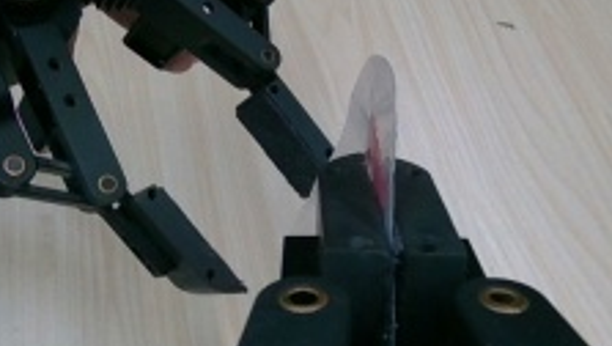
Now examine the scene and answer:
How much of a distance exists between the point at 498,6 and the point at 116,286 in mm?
346

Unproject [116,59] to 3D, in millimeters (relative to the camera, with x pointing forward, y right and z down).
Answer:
(401, -127, -76)

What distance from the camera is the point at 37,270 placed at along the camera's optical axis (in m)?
0.329

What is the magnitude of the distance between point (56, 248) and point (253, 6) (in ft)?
0.690

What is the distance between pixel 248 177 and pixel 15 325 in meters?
0.150

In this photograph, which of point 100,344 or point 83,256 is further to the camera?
point 83,256

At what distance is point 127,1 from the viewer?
0.583ft

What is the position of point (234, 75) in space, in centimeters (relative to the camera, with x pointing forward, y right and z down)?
(19.5, -2.3, -3.2)

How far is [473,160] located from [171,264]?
0.271 metres

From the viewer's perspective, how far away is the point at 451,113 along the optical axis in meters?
0.409

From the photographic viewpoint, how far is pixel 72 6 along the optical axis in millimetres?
167

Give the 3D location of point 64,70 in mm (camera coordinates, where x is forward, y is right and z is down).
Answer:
(155, -62, -27)

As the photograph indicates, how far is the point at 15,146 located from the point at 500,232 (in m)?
0.296

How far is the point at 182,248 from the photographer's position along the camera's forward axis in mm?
164

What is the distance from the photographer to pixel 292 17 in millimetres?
435

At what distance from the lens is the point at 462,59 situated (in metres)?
0.433

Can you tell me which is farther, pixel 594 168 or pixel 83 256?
pixel 594 168

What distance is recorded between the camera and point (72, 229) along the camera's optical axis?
34.2 centimetres

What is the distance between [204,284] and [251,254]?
0.177 meters

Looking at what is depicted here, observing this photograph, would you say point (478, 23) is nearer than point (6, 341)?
No

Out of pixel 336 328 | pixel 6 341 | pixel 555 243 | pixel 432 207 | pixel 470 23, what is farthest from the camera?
pixel 470 23

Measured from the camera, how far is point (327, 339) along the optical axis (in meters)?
0.064

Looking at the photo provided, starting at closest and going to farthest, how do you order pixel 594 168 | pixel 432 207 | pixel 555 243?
1. pixel 432 207
2. pixel 555 243
3. pixel 594 168
